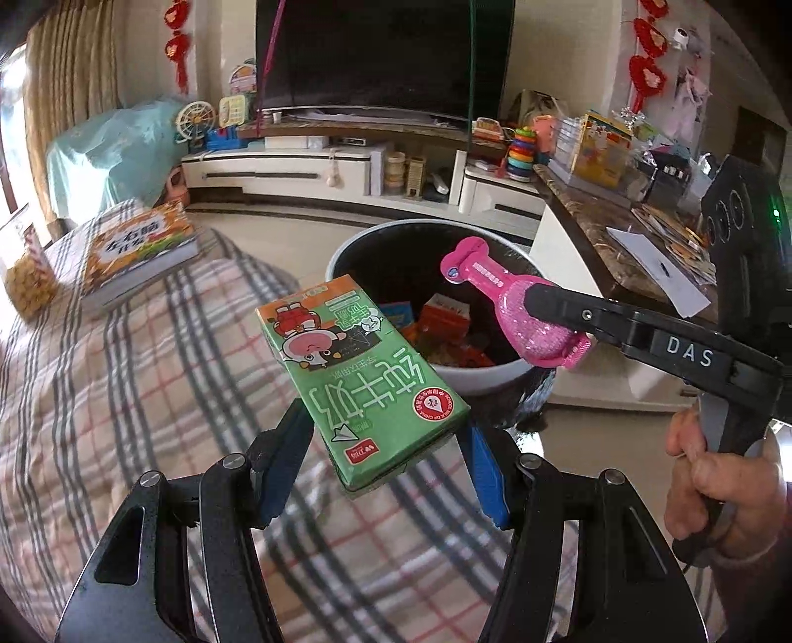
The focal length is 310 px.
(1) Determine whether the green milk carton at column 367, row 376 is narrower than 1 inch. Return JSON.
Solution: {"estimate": false}
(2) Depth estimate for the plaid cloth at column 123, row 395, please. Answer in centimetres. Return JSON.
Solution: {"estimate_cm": 16.7}
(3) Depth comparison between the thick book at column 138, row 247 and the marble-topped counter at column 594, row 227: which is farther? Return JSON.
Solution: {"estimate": "marble-topped counter"}
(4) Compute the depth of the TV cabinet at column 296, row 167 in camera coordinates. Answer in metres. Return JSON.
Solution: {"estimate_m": 1.239}
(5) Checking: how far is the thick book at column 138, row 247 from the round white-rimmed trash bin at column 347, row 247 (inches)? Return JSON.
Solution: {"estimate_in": 10.2}
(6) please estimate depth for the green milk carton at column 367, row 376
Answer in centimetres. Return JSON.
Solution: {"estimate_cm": 10.1}
